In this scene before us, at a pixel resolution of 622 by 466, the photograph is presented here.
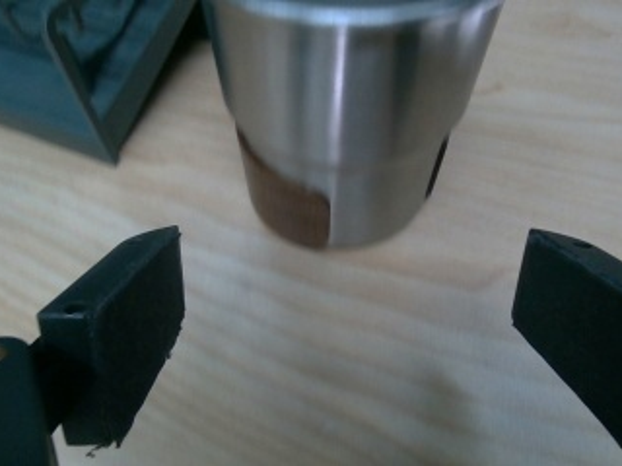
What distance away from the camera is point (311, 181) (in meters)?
0.116

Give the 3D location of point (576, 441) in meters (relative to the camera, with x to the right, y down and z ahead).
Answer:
(0.070, 0.055, 0.111)

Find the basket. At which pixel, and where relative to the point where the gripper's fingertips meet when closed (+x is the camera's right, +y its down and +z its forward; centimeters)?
(41, 66), offset (-12.1, -7.7, 6.3)

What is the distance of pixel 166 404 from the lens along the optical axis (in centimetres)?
11.8

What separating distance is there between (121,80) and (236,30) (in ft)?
0.327

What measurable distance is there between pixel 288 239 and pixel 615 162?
0.132 meters

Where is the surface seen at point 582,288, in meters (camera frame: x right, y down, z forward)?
(0.047, 0.010, 0.073)

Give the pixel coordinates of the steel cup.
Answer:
(352,96)

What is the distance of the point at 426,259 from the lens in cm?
14.3

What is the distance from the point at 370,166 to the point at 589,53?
172 millimetres

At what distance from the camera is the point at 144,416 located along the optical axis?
11.7cm

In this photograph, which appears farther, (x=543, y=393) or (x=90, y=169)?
(x=90, y=169)

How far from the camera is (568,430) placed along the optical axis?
0.113 meters

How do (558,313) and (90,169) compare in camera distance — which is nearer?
(558,313)

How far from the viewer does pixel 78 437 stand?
0.064 meters

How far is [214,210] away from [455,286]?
8.9 centimetres

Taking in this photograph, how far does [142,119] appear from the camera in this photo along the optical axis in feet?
0.611

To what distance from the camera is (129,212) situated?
157mm

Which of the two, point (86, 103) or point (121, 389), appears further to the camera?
point (86, 103)
